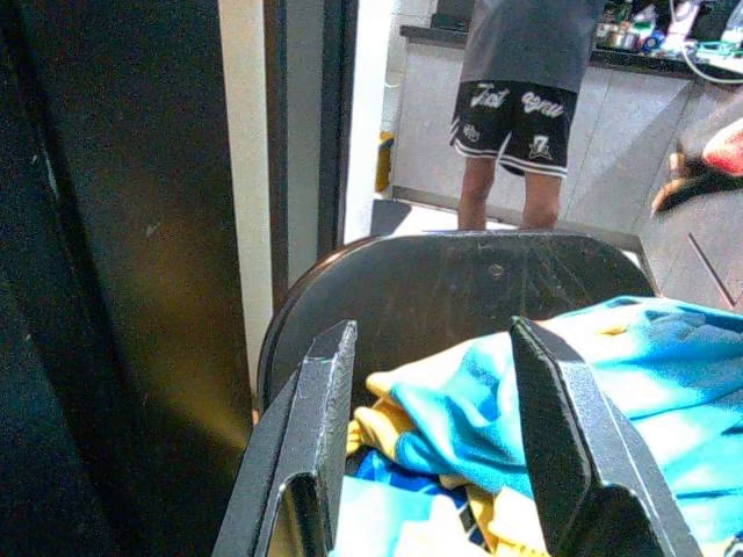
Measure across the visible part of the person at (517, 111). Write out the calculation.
Actual span ≈ 27.8 cm
Edges: (456, 98), (571, 123)
Span in the image = √((571 - 456)² + (123 - 98)²) = 118 px
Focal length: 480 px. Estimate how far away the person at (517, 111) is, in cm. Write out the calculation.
Depth = focal length · actual span / span in the image = 480 · 27.8 / 118 = 113.1 cm
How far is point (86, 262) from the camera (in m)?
0.168
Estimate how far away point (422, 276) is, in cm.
41.2
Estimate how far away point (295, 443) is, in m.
0.073
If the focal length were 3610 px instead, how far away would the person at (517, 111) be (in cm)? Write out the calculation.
Depth = focal length · actual span / span in the image = 3610 · 27.8 / 118 = 850.5 cm
